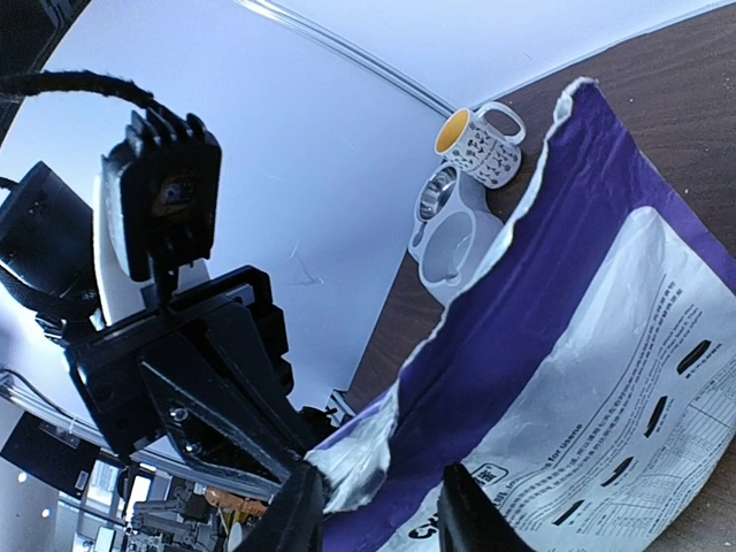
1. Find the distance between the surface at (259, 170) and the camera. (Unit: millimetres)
768 millimetres
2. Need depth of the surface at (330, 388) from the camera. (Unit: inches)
32.9 inches
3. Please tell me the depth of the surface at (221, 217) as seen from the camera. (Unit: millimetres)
741 millimetres
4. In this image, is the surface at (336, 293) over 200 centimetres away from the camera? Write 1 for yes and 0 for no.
0
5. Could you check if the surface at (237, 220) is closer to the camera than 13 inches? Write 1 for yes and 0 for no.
0
